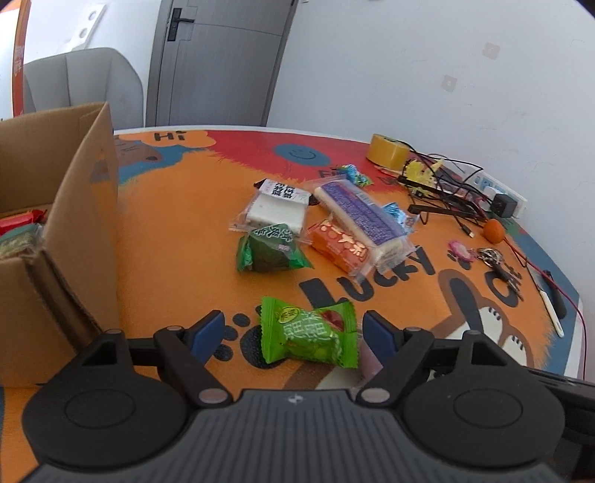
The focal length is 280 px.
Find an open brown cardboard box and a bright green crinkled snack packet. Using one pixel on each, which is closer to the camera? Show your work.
Open brown cardboard box: at (71, 208), depth ≈ 8.5 cm
Bright green crinkled snack packet: at (311, 333), depth ≈ 15.0 cm
Depths: 8.5 < 15.0
Answer: open brown cardboard box
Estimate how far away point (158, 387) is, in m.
0.058
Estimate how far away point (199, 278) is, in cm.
19.5
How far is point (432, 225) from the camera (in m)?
0.359
